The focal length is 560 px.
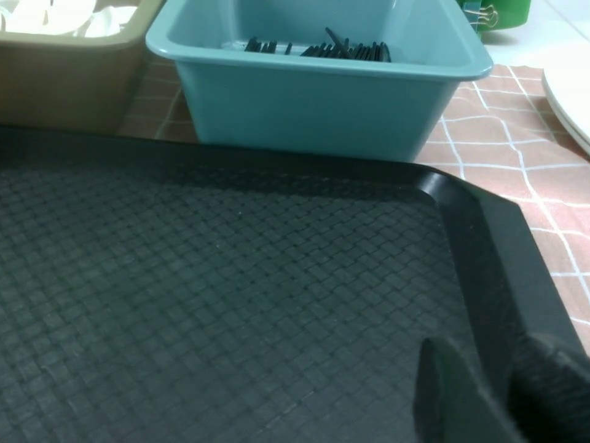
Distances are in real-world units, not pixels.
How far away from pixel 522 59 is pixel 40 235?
1.821 ft

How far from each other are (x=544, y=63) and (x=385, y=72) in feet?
1.219

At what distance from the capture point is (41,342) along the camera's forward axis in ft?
0.931

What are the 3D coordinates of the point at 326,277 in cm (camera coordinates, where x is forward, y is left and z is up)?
(33.8, -1.9, -3.4)

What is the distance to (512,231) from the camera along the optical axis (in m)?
0.349

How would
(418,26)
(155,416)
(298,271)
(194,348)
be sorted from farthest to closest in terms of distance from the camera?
(418,26) > (298,271) > (194,348) > (155,416)

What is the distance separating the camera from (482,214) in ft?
1.182

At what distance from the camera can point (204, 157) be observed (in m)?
0.421

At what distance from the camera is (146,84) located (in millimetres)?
532

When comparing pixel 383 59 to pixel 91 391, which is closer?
pixel 91 391

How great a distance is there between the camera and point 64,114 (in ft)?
1.373

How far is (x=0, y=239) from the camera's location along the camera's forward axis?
0.342m

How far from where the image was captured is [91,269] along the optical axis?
1.077 ft

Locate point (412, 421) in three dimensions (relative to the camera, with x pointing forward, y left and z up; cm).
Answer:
(26.4, -5.5, -9.5)

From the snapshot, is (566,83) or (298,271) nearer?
(298,271)

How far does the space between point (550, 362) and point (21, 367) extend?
0.832 feet

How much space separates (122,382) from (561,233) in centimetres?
30.4

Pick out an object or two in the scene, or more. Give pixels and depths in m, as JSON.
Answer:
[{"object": "black tray", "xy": [485, 245], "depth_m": 0.341}]
